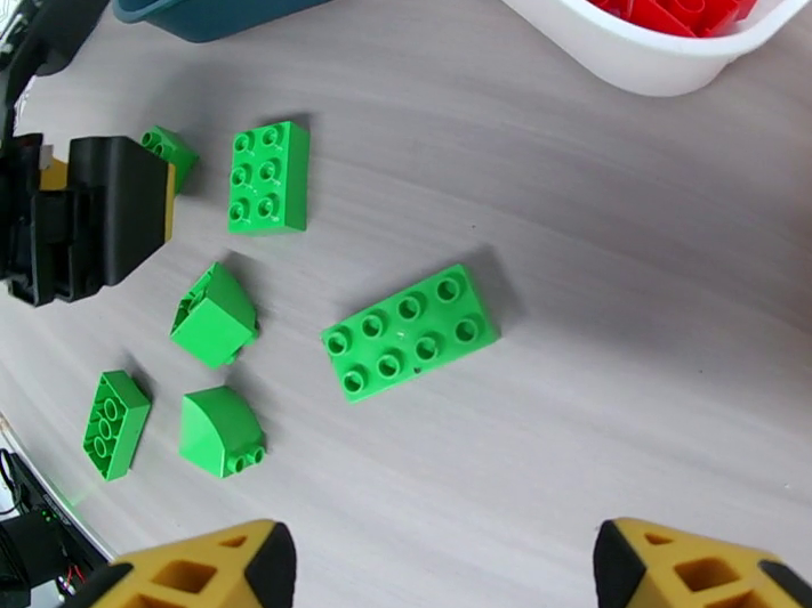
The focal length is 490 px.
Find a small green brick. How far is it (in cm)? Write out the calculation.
Position in the image: (437, 321)
Opposite edges: (389, 298), (426, 372)
Apparent size = sqrt((426 - 389)^2 + (372 - 298)^2) = 83 px
Physical size ≈ 3.1 cm
Distance from the camera = focal length * physical size / apparent size = 490 * 3.1 / 83 = 18.3 cm
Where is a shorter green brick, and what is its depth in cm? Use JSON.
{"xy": [120, 407], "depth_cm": 21.8}
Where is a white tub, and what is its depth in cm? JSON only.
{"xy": [634, 58], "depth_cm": 13.6}
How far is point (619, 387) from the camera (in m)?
0.178
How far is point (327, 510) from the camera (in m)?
0.207
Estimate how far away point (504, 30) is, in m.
0.187
